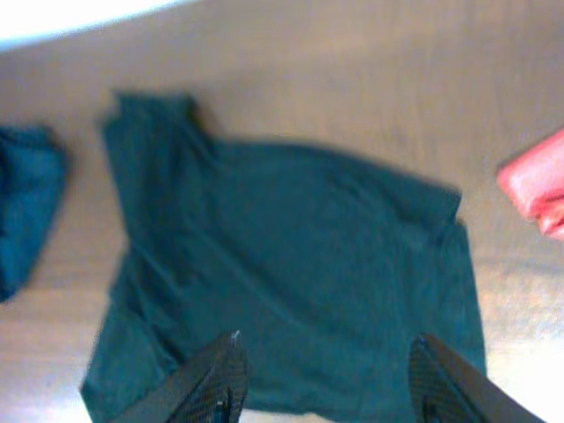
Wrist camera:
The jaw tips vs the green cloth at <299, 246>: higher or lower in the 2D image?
lower
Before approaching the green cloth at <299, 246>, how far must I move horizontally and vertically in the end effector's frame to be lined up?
33 millimetres left, then 151 millimetres down
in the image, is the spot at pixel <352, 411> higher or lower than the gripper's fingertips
lower
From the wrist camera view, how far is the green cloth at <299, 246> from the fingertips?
about 351 millimetres
